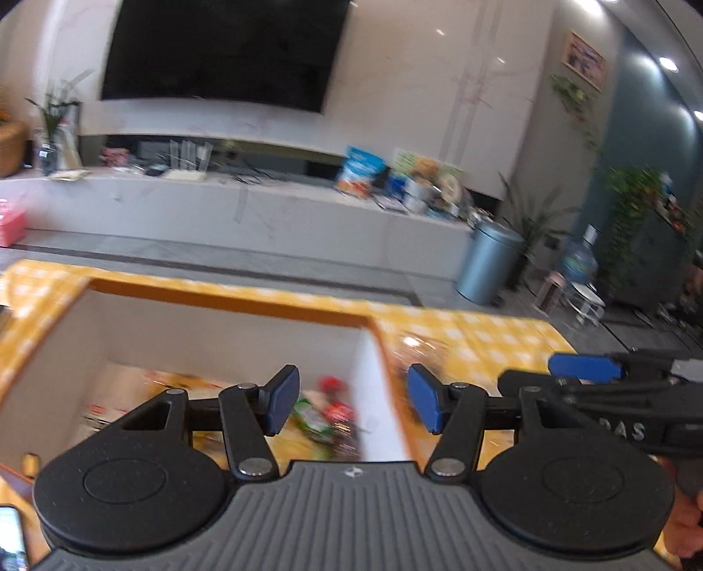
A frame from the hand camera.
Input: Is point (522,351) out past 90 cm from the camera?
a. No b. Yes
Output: a.
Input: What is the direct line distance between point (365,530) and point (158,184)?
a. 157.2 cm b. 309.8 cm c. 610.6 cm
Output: a.
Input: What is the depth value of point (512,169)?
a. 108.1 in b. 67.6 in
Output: b.
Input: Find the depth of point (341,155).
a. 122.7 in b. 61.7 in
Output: b.
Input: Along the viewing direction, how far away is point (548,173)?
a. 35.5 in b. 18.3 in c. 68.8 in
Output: c.
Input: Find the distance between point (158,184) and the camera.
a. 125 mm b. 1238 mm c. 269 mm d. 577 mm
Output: b.
